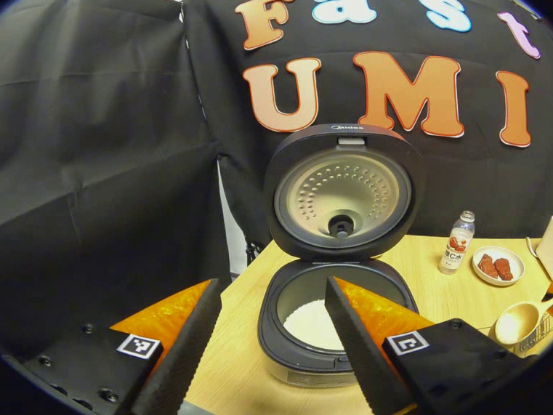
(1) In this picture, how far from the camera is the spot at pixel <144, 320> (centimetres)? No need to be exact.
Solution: It's roughly 9 cm from the lens.
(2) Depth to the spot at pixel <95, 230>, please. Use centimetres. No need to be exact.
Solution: It's 51 cm away.
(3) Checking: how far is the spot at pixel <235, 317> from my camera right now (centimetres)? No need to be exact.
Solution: Approximately 50 cm.
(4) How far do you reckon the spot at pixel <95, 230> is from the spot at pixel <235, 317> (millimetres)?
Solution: Around 467 mm, point to point.
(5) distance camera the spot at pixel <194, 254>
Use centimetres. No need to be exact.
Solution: Maybe 103 cm.
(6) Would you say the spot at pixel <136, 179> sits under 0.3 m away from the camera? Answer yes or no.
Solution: No
